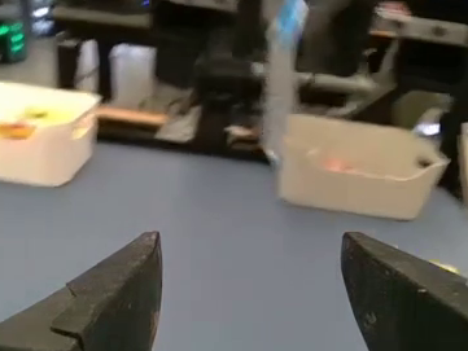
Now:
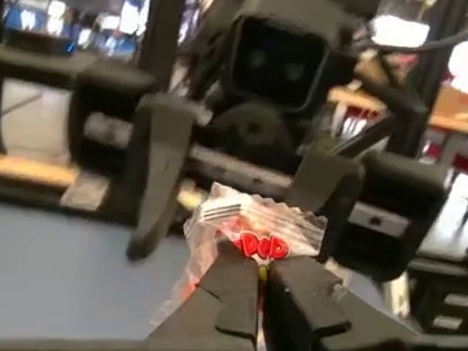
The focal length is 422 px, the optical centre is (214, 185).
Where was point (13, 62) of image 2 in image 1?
[97, 21]
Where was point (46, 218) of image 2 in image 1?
[147, 151]
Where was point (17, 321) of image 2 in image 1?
[143, 222]
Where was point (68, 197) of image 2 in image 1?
[162, 133]
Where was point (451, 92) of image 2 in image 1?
out of view
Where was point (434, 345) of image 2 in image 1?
on the gripper
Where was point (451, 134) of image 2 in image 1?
out of view
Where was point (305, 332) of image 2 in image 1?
on the gripper
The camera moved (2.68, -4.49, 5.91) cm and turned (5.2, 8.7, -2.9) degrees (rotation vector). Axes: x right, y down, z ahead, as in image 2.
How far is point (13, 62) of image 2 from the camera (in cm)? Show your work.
Match in image 1: (97, 21)
Lens distortion: small
Without the rotation = (97, 21) rotated by (-5.2, -8.7, 2.9) degrees = (37, 49)
Shift in x = 37 - 13 = 24 px
Pixels from centre = 37 - 214 = -177 px
Depth = (focal length * move right - pixels from centre * move ahead) / shift = (422 * 2.68 - (-177) * 5.91) / 24 = (1130.96 - (-1046.07)) / 24 = 2177.03 / 24 = 90.7 cm
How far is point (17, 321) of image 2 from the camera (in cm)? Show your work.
Match in image 1: (143, 222)
Lens distortion: small
Without the rotation = (143, 222) rotated by (-5.2, -8.7, 2.9) degrees = (71, 258)
Shift in y = 258 - 321 = -63 px
Pixels from centre = 258 - 185 = 73 px
Depth = (focal length * move down - pixels from centre * move ahead) / shift = (422 * (-4.49) - 73 * 5.91) / (-63) = (-1894.78 - 431.43) / (-63) = -2326.21 / (-63) = 36.9 cm
